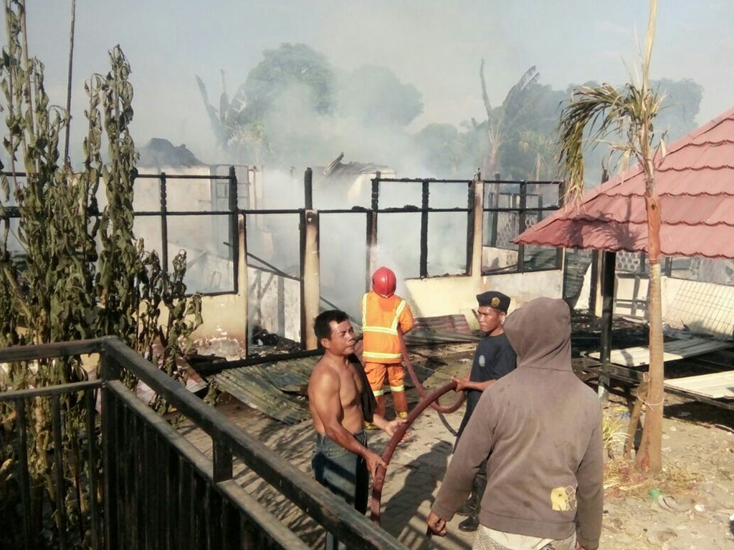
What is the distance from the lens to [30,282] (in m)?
3.40

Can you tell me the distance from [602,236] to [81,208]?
5401 mm

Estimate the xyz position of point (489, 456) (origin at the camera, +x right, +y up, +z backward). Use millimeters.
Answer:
(520, -768, -2727)

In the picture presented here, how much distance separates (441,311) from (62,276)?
1021 cm

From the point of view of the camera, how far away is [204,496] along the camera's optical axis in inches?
69.1

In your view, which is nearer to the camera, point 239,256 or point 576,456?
point 576,456

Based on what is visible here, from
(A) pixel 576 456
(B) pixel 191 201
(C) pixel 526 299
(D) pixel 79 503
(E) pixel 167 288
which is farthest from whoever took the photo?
(B) pixel 191 201

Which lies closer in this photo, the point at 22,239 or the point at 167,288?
the point at 22,239

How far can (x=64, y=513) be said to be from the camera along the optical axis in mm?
2809

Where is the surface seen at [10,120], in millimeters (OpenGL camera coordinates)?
(-1829, 792, -3307)

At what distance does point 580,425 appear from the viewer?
2570 mm

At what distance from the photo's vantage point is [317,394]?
11.7ft

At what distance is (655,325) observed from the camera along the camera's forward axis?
5.71 m

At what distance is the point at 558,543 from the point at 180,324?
115 inches

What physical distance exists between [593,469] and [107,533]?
198 centimetres

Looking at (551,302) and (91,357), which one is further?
(91,357)

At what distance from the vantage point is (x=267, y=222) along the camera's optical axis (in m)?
22.8

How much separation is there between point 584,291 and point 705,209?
10063 millimetres

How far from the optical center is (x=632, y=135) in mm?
5547

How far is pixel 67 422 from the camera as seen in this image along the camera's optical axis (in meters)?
3.41

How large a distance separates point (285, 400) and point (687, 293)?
10.3 metres

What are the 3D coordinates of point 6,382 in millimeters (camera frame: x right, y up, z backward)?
(-2141, -641, -3832)

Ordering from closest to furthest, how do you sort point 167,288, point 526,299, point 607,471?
point 167,288 < point 607,471 < point 526,299
